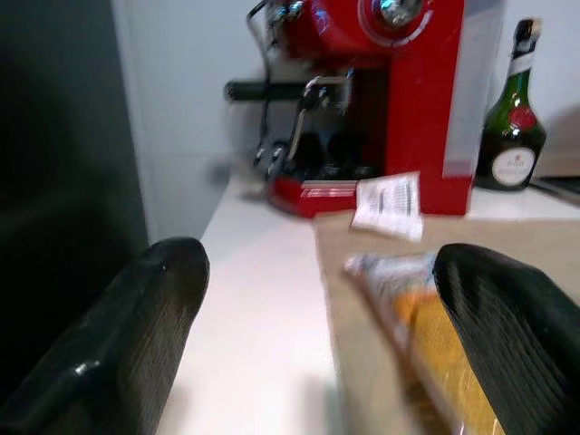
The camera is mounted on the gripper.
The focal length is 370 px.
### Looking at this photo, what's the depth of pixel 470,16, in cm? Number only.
36.5

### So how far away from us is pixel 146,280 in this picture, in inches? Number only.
2.7

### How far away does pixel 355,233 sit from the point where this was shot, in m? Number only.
0.382

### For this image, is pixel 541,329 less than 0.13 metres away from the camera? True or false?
true

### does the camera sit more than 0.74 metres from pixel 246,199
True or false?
false

